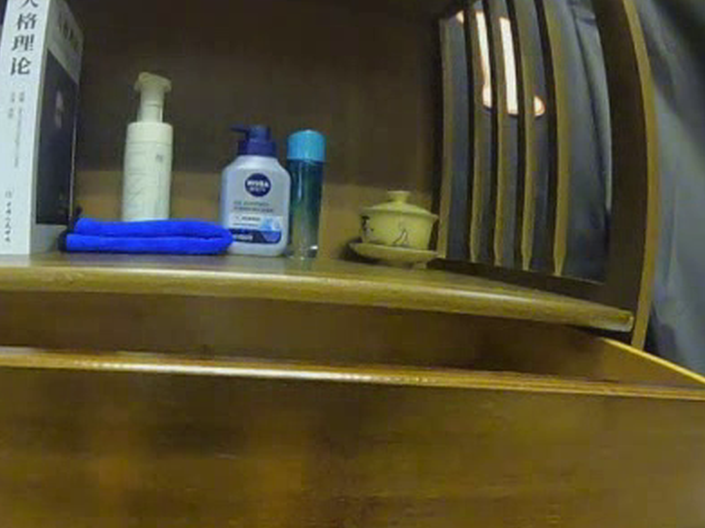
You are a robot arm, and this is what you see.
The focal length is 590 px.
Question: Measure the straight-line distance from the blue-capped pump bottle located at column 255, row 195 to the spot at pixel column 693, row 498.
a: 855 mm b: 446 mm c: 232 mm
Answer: b

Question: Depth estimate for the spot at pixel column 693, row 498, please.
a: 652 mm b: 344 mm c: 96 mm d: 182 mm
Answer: d

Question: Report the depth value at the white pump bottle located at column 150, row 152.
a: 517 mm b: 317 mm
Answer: a

